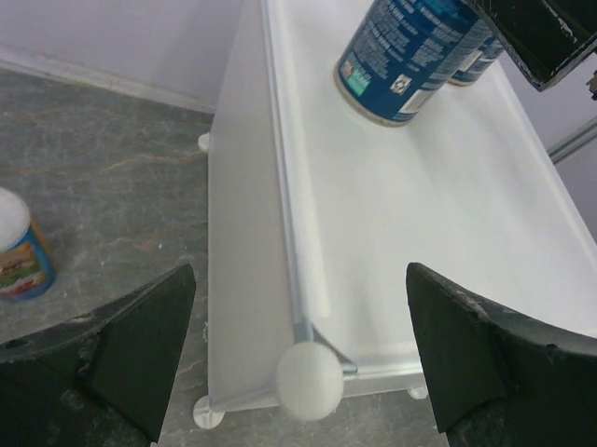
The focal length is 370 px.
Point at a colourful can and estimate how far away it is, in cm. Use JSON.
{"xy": [409, 46], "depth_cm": 24.9}
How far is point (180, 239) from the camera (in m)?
0.511
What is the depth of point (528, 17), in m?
0.183
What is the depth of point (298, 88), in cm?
27.9
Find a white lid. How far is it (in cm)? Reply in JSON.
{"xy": [15, 218], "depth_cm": 31.6}
